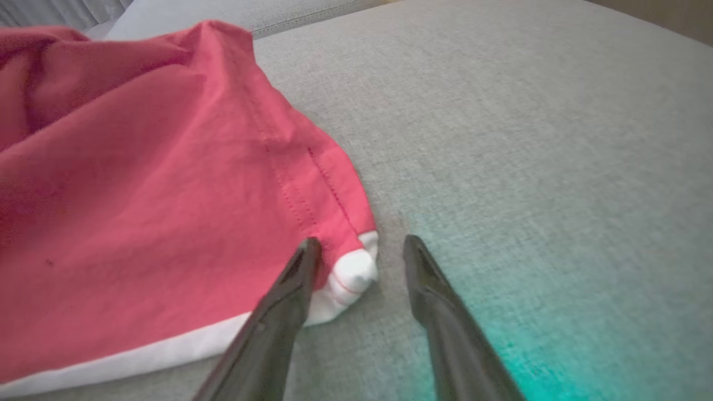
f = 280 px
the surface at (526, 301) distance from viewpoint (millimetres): 84
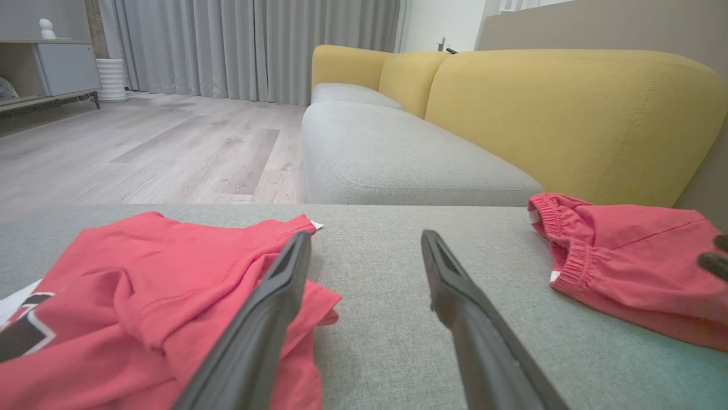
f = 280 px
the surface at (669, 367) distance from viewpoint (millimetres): 192
